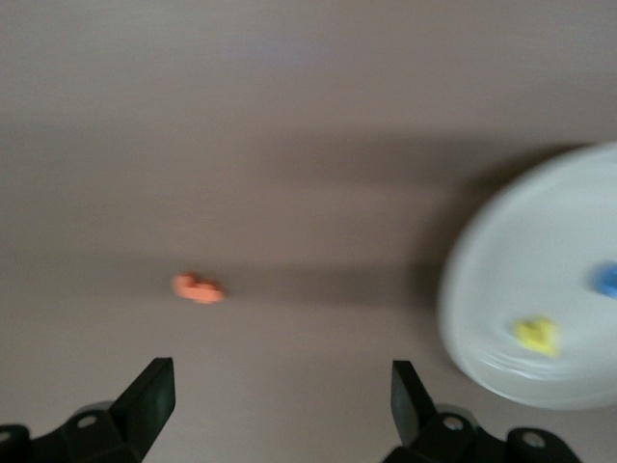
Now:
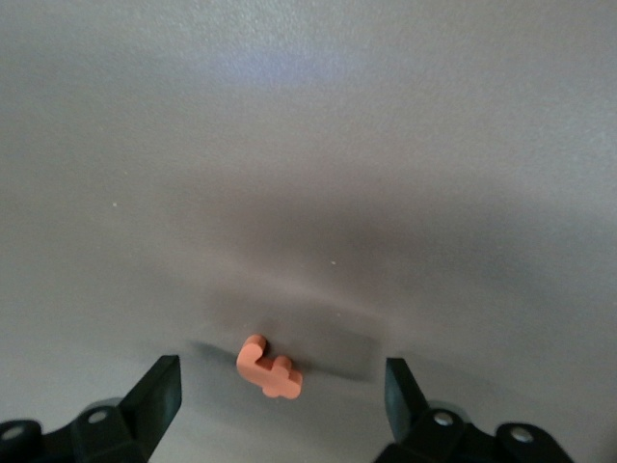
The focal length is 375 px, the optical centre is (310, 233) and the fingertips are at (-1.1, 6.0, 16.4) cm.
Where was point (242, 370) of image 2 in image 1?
[177, 292]
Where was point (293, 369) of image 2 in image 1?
[218, 284]
